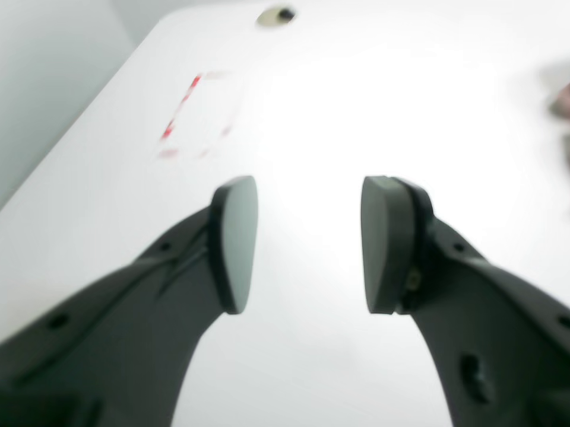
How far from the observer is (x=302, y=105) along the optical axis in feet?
1.203

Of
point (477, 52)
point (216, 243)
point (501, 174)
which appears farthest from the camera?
point (477, 52)

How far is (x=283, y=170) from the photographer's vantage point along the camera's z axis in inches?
12.22

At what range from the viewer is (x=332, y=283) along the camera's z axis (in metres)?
0.227

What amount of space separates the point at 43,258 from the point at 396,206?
0.353 metres

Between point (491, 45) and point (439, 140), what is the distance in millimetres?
172

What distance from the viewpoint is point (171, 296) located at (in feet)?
0.254

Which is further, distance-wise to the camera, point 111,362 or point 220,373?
point 220,373

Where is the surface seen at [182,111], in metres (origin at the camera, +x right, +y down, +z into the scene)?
(-0.125, -0.127, 0.415)

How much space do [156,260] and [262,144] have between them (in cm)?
27.6

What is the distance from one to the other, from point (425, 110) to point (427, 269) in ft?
0.904

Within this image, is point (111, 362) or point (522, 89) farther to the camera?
point (522, 89)

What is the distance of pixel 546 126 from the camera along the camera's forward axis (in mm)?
262

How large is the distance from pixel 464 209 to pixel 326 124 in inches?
6.45

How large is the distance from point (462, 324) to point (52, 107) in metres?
0.693

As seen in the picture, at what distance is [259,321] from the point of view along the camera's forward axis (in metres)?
0.226

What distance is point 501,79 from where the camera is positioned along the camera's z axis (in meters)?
0.310

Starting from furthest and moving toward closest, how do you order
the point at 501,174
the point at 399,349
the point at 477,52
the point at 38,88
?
the point at 38,88, the point at 477,52, the point at 501,174, the point at 399,349

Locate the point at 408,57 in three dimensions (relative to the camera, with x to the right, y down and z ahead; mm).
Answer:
(148, -187, 373)

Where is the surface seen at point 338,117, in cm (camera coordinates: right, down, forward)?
(5.7, -10.1, 33.7)

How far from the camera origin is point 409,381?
0.177 meters

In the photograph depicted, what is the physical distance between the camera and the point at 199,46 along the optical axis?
522 mm

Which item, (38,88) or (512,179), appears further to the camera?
(38,88)
